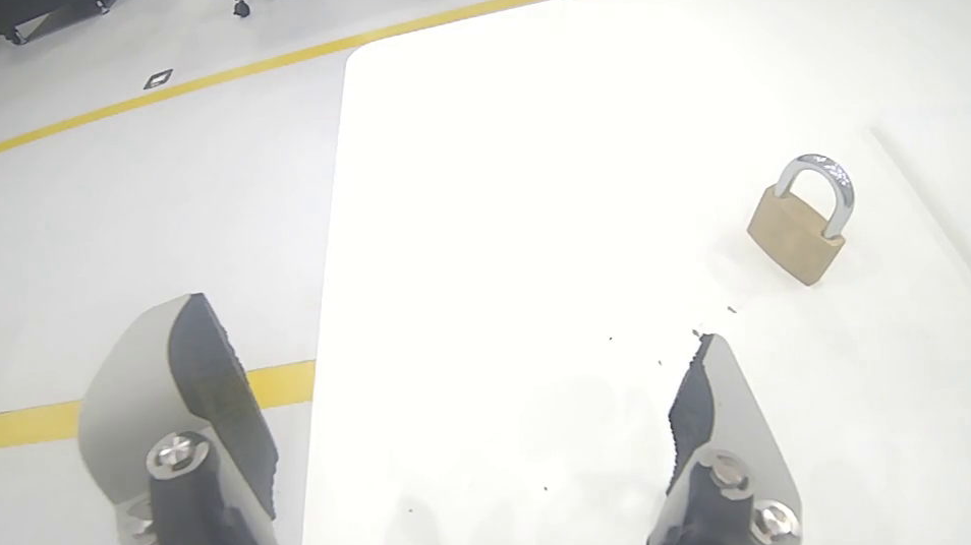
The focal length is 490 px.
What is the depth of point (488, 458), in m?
0.231
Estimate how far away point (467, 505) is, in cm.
22.2
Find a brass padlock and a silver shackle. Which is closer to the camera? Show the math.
Brass padlock: at (790, 231), depth ≈ 23.9 cm
Silver shackle: at (821, 164), depth ≈ 20.8 cm
Depths: 20.8 < 23.9
Answer: silver shackle
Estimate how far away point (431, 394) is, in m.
0.255
